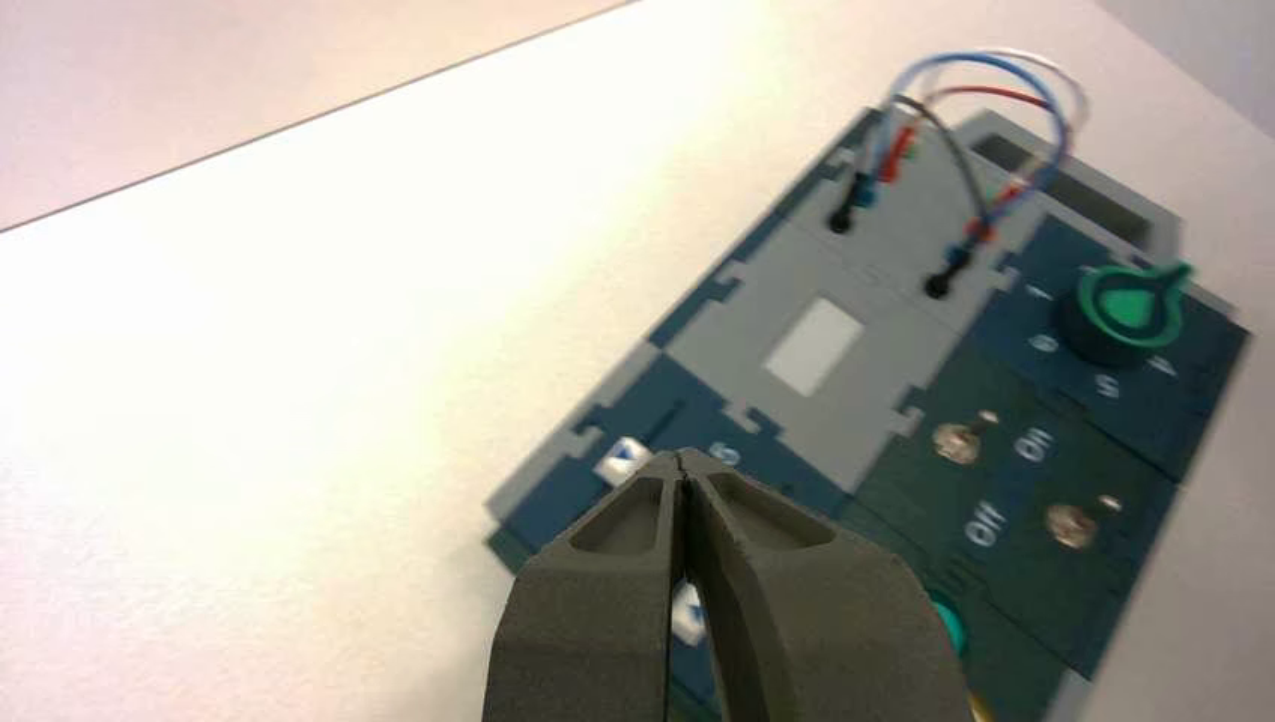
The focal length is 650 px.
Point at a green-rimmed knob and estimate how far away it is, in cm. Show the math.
Position in the image: (1117, 319)
Opposite edges: (1122, 267), (1126, 366)
Size in pixels = √((1126 - 1122)² + (366 - 267)²) = 99 px
True size ≈ 4.7 cm
Distance from the camera = focal length · true size / size in pixels = 650 · 4.7 / 99 = 30.9 cm
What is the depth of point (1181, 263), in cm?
30.0
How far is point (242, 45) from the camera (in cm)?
48.0
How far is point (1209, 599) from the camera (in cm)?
34.1
